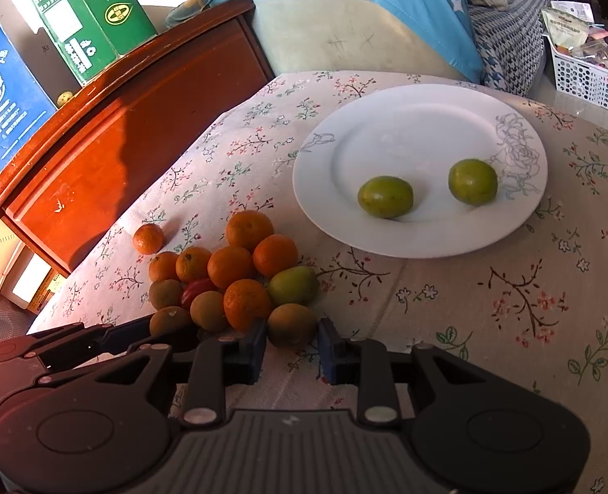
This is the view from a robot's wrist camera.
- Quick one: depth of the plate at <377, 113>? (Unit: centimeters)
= 26.9
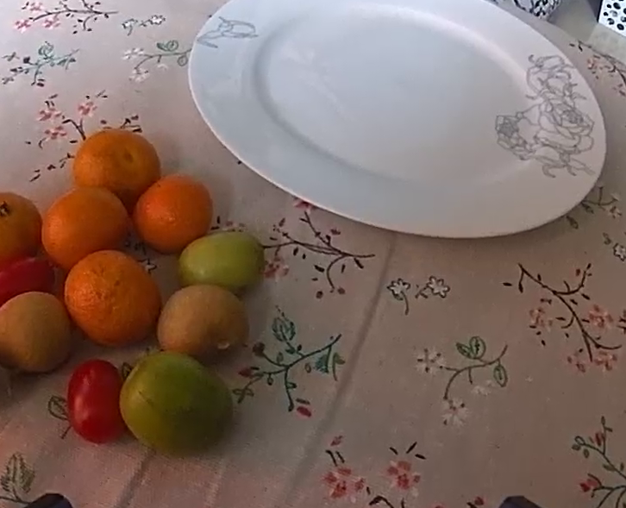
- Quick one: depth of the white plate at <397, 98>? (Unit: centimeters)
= 30.5
